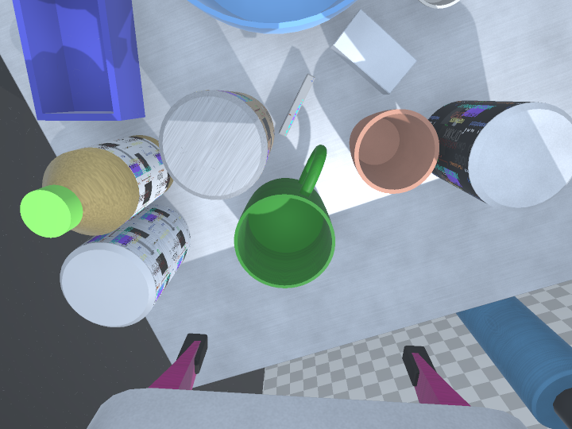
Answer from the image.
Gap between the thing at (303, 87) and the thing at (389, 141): 50 mm
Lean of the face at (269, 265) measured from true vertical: 1°
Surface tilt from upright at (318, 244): 2°
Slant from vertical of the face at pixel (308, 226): 90°
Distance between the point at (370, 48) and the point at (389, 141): 86 mm
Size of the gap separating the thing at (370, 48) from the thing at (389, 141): 15 mm
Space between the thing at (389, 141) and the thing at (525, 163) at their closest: 7 mm
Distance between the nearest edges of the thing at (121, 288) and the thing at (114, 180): 5 mm
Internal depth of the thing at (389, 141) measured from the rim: 71 mm
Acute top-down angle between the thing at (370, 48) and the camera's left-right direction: 38°
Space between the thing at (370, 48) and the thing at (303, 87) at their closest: 29 mm
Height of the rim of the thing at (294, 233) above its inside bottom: 66 mm
